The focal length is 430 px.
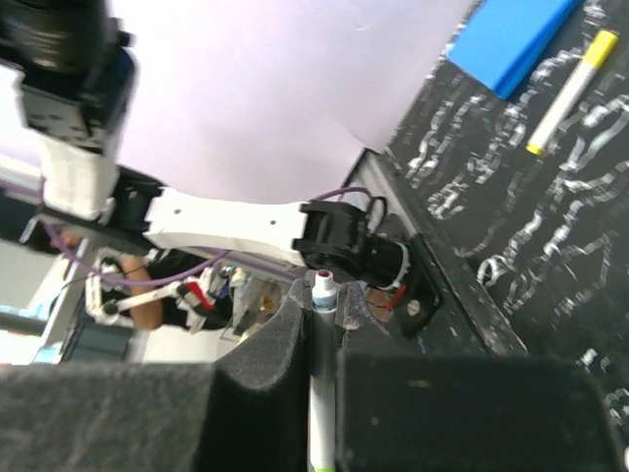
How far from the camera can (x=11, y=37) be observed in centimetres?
27.0

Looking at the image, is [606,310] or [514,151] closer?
[606,310]

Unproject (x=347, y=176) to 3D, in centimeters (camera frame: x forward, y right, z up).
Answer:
(81.4, 6.4, 11.3)

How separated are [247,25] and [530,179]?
478mm

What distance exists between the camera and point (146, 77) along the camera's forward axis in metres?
0.675

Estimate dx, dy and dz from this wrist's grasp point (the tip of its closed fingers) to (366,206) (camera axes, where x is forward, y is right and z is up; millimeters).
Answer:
(581, 85, 69)

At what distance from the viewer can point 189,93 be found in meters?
0.698

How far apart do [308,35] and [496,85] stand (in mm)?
324

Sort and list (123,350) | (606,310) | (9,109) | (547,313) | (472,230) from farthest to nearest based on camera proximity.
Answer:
(123,350) → (9,109) → (472,230) → (547,313) → (606,310)

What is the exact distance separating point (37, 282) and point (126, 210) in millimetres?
2852

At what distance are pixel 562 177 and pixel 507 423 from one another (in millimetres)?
407

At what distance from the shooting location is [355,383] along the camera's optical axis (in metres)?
0.032

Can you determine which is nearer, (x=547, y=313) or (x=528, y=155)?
(x=547, y=313)

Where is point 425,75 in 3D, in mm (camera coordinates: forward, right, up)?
(716, 190, 275)

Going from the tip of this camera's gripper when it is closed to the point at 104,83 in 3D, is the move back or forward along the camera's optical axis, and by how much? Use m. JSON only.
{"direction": "forward", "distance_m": 0.160}

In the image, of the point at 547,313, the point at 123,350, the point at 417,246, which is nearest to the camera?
the point at 547,313

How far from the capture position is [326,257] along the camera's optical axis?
1.572 feet

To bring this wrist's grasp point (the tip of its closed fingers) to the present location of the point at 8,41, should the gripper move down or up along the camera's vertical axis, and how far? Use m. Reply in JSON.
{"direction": "up", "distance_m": 0.137}

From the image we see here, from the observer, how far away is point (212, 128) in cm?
73.3

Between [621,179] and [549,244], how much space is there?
0.076 metres

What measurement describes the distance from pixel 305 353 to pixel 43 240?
975 mm

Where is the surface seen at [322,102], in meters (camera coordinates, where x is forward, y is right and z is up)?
(0.730, 0.016, 0.227)

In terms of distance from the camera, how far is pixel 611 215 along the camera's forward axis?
1.028 feet

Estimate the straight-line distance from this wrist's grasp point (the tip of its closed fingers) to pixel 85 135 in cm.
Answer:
27.1

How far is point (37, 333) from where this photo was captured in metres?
2.738

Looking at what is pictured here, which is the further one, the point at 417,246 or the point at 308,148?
the point at 308,148

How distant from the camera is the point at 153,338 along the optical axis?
8.869ft
